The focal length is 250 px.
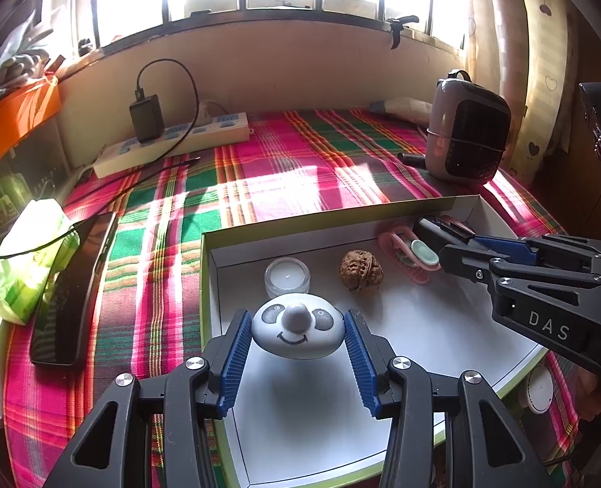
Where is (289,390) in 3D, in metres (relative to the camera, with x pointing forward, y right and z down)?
(0.114, -0.005, 0.076)

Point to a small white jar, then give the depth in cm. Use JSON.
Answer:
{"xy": [286, 279], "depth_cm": 14.3}

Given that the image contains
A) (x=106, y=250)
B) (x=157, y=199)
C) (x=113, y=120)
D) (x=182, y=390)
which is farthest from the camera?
(x=113, y=120)

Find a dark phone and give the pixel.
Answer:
(75, 288)

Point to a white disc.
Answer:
[539, 390]

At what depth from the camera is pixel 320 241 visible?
0.573 feet

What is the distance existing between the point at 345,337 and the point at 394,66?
0.55 m

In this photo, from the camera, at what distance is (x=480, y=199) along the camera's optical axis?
0.19 m

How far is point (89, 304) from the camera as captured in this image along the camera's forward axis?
5.30 inches

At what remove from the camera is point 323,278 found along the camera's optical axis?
0.538 ft

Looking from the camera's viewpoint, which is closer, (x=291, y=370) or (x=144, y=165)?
(x=291, y=370)

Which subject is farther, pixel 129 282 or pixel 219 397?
pixel 129 282

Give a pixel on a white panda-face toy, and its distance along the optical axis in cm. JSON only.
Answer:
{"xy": [295, 333], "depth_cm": 10.4}

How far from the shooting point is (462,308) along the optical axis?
0.15 metres

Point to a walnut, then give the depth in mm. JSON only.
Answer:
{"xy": [360, 269], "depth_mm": 143}

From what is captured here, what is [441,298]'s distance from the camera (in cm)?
15.4

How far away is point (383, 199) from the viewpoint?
0.762 ft

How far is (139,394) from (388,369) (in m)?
0.09

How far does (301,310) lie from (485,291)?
0.514 feet

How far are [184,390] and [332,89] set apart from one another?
1.705 feet

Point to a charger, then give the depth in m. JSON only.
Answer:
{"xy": [173, 148], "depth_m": 0.293}

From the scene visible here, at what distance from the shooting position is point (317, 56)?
370 mm

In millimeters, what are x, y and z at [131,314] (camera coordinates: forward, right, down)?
(141, -119, 49)
